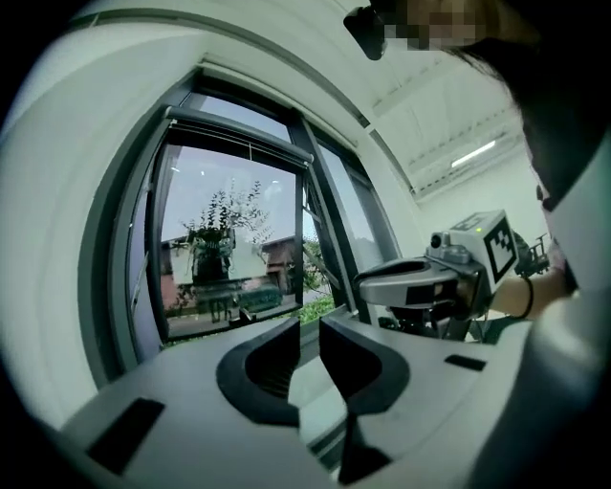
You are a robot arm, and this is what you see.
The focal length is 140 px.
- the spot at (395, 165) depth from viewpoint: 198.8 cm
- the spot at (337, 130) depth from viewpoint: 116.6 cm
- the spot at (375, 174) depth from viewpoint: 124.4 cm
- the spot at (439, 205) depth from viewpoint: 270.9 cm
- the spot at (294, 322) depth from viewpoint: 9.9 cm
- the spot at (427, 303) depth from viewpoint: 10.1 cm
